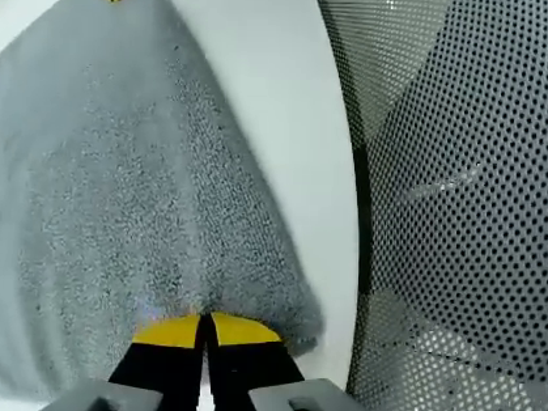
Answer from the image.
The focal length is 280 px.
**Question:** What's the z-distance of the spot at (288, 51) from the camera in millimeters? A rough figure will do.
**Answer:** 142mm

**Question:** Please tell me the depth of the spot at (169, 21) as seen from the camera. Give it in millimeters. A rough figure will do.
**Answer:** 148mm

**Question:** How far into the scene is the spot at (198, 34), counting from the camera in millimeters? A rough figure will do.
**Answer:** 146mm

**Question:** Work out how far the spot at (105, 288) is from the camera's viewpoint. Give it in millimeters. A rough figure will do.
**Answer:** 120mm

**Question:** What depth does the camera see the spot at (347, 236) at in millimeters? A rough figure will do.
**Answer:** 127mm

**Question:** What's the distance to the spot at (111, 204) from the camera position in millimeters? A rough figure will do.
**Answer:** 127mm

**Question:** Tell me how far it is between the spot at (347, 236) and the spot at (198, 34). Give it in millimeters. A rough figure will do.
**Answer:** 146mm

